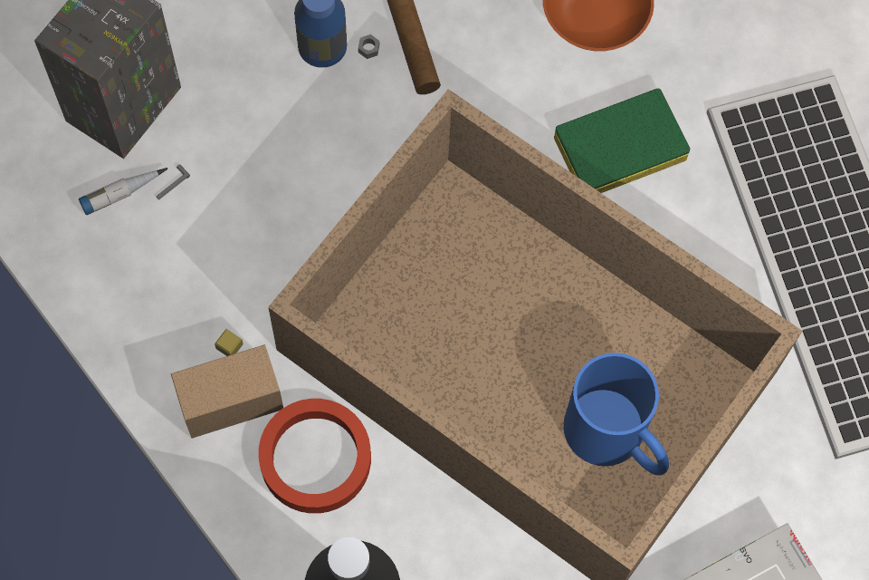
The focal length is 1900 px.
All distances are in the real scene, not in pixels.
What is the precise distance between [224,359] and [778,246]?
52.6 centimetres

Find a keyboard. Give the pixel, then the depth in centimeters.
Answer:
(810, 236), 178.0 centimeters

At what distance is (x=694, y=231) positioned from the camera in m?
1.798

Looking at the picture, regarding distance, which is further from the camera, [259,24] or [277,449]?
[259,24]

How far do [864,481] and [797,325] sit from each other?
0.154m

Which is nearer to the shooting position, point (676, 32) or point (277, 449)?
point (277, 449)

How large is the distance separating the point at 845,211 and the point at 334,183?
482 millimetres

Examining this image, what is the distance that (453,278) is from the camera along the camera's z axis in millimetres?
1775

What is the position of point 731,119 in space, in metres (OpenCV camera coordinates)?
(0.284, -0.163, 1.819)

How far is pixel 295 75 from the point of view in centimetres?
184.6

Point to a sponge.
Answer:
(623, 141)

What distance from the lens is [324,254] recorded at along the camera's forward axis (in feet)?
5.431

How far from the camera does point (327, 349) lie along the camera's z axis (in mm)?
1626

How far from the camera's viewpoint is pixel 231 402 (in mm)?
1670

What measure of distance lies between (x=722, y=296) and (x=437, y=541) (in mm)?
332

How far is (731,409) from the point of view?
161.5cm

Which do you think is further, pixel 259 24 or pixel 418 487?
pixel 259 24

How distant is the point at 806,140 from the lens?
1.813m

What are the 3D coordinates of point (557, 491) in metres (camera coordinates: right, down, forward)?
(0.110, 0.181, 1.708)
